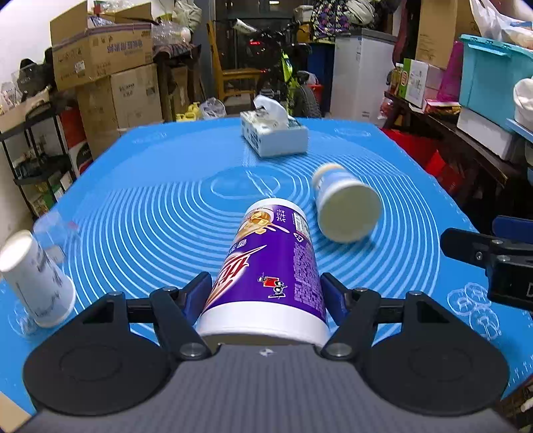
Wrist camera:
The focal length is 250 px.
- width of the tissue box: 3.3 inches
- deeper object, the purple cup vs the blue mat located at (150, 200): The blue mat
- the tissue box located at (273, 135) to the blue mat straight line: 8.5 inches
